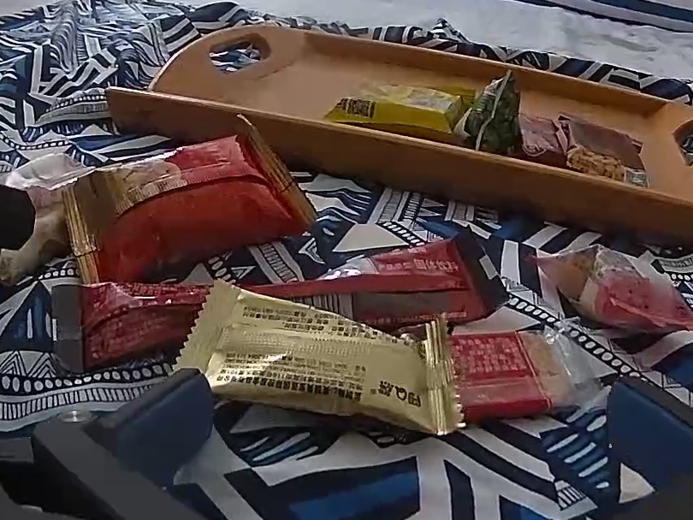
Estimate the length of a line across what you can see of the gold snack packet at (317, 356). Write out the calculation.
Real size ≈ 7.4 cm
Edges: (191, 333), (453, 381)
Apparent size = sqrt((453 - 191)^2 + (381 - 333)^2) = 266 px
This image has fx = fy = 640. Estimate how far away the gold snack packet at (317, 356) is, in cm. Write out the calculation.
Depth = focal length * real size / apparent size = 640 * 7.4 / 266 = 17.8 cm
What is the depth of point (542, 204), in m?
0.316
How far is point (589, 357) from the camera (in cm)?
20.6
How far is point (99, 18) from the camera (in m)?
0.728
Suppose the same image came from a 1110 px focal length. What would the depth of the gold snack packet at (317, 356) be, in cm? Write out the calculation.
Depth = focal length * real size / apparent size = 1110 * 7.4 / 266 = 30.9 cm
